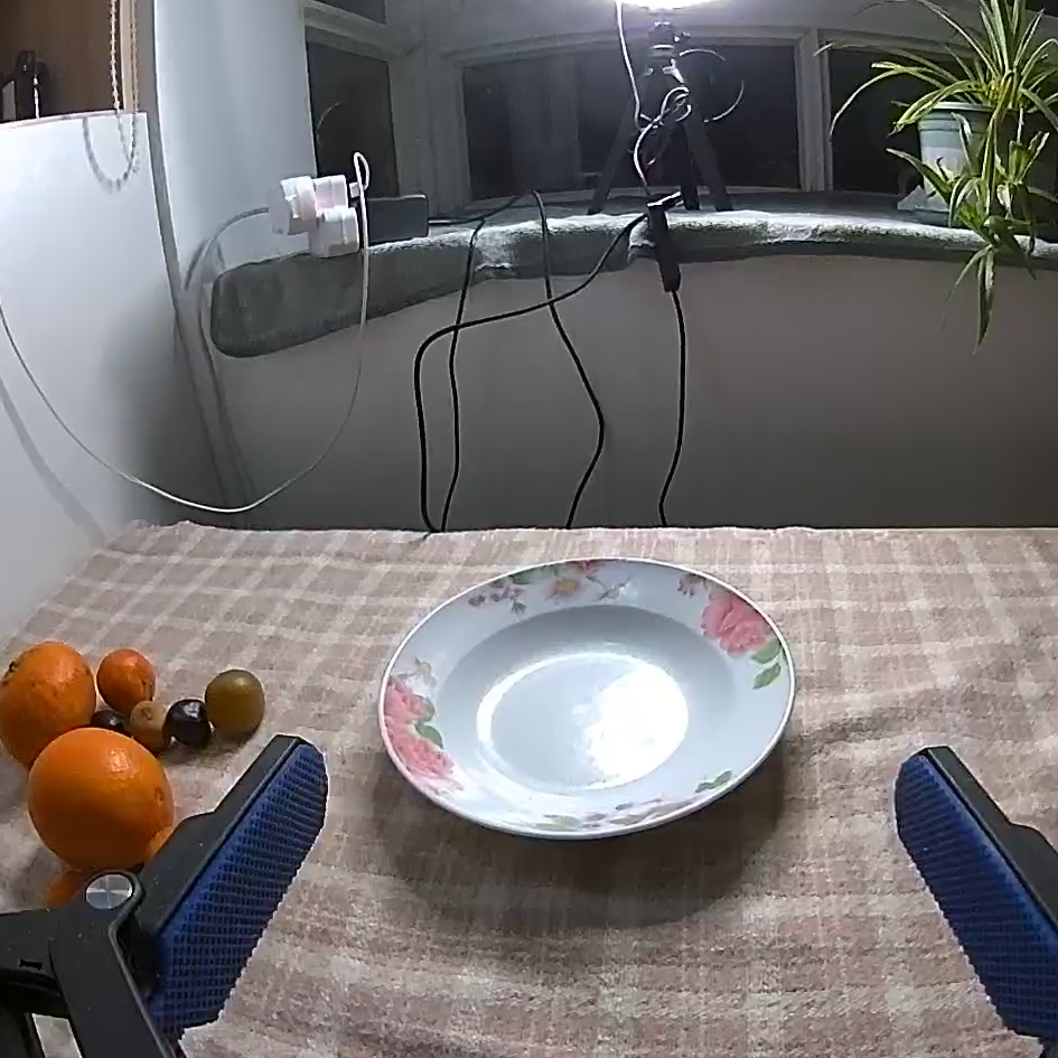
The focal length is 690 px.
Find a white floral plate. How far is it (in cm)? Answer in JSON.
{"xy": [573, 701], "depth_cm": 31.9}
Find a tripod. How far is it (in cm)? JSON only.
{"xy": [659, 78], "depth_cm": 51.8}
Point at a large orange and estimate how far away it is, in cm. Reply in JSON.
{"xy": [100, 796], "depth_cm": 21.0}
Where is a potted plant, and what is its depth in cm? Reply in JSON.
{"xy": [995, 109], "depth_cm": 37.0}
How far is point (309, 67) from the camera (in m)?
0.81
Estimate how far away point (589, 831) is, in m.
0.22
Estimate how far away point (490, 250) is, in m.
0.52
